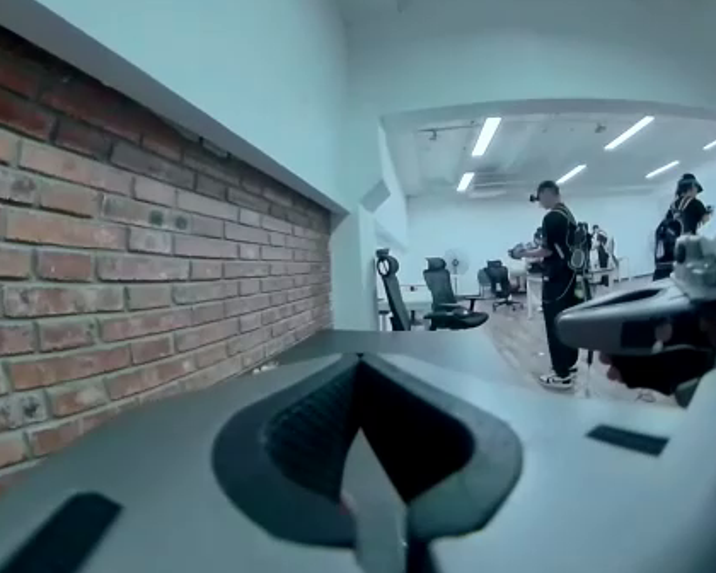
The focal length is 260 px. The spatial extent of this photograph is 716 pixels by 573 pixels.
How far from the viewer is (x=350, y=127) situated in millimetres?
1457

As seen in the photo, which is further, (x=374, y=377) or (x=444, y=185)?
(x=444, y=185)

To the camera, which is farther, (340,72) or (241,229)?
(340,72)

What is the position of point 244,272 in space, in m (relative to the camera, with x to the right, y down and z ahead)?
(-0.365, -0.038, 0.795)

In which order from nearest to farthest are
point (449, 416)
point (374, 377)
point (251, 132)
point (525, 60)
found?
point (449, 416) < point (374, 377) < point (251, 132) < point (525, 60)

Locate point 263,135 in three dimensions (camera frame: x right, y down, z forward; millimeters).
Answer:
(-283, -429, 637)

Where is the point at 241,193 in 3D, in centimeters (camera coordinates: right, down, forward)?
(-38.3, -28.9, 75.2)

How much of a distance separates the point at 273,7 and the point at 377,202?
1.303m

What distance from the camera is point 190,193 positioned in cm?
56.0

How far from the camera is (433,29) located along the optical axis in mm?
1260

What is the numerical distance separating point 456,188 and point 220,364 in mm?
4746

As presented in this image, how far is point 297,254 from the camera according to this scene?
1141 mm

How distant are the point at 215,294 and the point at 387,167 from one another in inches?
55.87

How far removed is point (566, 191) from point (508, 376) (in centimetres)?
542.6

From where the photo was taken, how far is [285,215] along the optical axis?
3.359ft

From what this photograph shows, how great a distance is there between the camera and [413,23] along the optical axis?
1.287m

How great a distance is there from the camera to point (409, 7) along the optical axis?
1.270 meters

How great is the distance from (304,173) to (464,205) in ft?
13.756

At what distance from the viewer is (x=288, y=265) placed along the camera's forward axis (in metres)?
1.065

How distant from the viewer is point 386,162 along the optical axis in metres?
1.614

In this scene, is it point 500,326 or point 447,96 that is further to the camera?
point 500,326

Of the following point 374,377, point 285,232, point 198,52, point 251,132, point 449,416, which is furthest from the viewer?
point 285,232

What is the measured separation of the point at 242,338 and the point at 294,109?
32.57 inches
